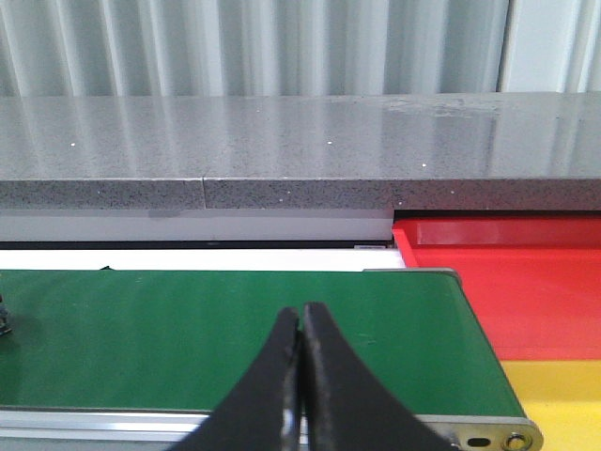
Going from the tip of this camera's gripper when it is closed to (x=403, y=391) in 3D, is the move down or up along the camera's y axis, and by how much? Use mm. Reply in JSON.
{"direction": "down", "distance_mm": 67}

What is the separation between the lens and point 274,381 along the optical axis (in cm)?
7.9

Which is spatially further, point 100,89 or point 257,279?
point 100,89

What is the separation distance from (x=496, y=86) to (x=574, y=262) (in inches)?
22.62

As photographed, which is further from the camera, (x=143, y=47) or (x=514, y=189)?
(x=143, y=47)

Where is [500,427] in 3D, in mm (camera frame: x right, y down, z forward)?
(101, 109, 238)

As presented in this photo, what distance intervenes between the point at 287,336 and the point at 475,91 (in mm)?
1036

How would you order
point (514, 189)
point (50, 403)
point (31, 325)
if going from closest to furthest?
point (50, 403) < point (31, 325) < point (514, 189)

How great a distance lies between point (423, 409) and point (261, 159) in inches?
15.98

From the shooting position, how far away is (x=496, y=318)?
0.418m

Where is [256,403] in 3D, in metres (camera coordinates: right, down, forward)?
(-0.007, 0.029, 0.072)

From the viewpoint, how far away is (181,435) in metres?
0.247

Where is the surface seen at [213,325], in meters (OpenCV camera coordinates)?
(-0.062, 0.076, 0.318)

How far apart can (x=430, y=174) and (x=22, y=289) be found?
414 mm

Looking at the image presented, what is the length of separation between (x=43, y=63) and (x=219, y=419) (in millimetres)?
1166

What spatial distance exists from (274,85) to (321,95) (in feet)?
0.345

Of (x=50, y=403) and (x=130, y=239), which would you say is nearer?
(x=50, y=403)

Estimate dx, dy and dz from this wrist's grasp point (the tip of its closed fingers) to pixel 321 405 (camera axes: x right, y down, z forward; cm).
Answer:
(0.2, -0.2, -4.4)

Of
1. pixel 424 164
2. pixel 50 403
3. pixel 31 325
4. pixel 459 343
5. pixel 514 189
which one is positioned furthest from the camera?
pixel 424 164

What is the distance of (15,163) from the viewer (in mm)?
591

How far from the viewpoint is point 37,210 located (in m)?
0.568

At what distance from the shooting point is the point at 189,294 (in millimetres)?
355

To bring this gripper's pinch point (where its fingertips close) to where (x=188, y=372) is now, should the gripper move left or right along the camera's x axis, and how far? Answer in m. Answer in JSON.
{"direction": "left", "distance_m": 0.070}

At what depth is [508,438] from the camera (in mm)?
239

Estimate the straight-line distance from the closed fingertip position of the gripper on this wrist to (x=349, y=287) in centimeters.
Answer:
24.3

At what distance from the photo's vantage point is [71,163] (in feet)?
1.928

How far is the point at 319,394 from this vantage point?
7.6 centimetres
